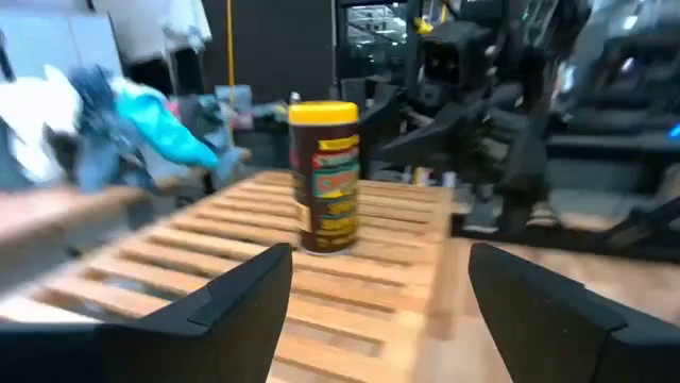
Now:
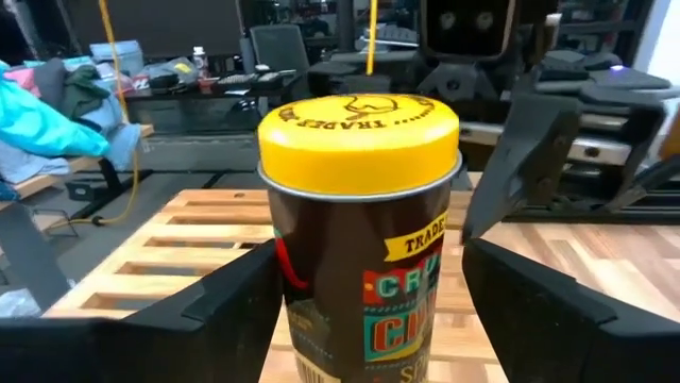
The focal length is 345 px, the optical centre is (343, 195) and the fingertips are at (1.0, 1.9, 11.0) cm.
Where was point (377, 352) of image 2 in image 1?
[319, 192]
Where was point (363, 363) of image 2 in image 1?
[314, 197]
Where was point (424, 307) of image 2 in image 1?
[342, 177]
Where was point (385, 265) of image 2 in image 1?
[319, 150]
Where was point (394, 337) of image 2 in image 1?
[326, 186]
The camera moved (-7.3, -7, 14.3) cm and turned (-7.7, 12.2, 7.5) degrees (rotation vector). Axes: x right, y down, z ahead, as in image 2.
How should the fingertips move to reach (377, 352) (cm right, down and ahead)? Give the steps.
Match in image 1: (319, 192)
Lens distortion: small
Without the rotation = (319, 192) rotated by (7.7, -12.2, -7.5) degrees = (239, 153)
Parallax in y = 153 − 352 = -199 px
Pixels from centre = 153 − 195 = -42 px
Depth = (focal length × move down − pixels from centre × move ahead) / parallax = (345 × (-7) − (-42) × 14.3) / (-199) = (-2415 − (-600.6)) / (-199) = -1814.4 / (-199) = 9.1 cm
Right of the camera = (x − centre x) × depth / focal length = (377 − 343) × 9.1 / 345 = 0.9 cm
Down from the camera = (y − centre y) × depth / focal length = (352 − 195) × 9.1 / 345 = 4.1 cm
Offset = (right, down, depth) − fingertips = (0.9, 4.1, 9.1) − (1.0, 1.9, 11.0) = (-0.1, 2.2, -1.9) cm
Would the fingertips close on that exact spot? maybe
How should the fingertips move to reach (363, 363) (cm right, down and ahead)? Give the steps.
Match in image 1: (314, 197)
Lens distortion: small
Without the rotation = (314, 197) rotated by (7.7, -12.2, -7.5) degrees = (234, 158)
Parallax in y = 158 − 363 = -205 px
Pixels from centre = 158 − 195 = -37 px
Depth = (focal length × move down − pixels from centre × move ahead) / parallax = (345 × (-7) − (-37) × 14.3) / (-205) = (-2415 − (-529.1)) / (-205) = -1885.9 / (-205) = 9.2 cm
Right of the camera = (x − centre x) × depth / focal length = (363 − 343) × 9.2 / 345 = 0.5 cm
Down from the camera = (y − centre y) × depth / focal length = (363 − 195) × 9.2 / 345 = 4.5 cm
Offset = (right, down, depth) − fingertips = (0.5, 4.5, 9.2) − (1.0, 1.9, 11.0) = (-0.5, 2.6, -1.8) cm
Would the fingertips close on that exact spot? no
